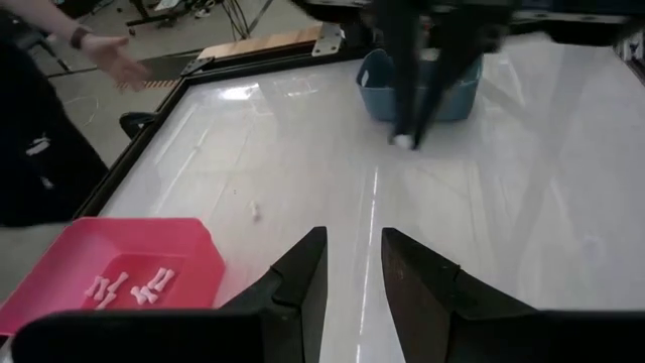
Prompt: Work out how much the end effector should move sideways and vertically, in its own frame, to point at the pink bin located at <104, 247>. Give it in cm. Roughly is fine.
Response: left by 28cm / down by 15cm

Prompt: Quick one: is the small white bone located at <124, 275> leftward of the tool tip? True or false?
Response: true

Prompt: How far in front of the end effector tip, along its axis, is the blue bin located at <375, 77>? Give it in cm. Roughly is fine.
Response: roughly 40cm

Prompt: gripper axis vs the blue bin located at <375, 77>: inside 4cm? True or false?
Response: false

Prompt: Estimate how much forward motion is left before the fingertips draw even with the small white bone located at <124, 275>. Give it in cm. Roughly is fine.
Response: roughly 22cm

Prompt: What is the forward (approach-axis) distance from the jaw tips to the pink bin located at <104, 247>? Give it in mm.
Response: roughly 245mm

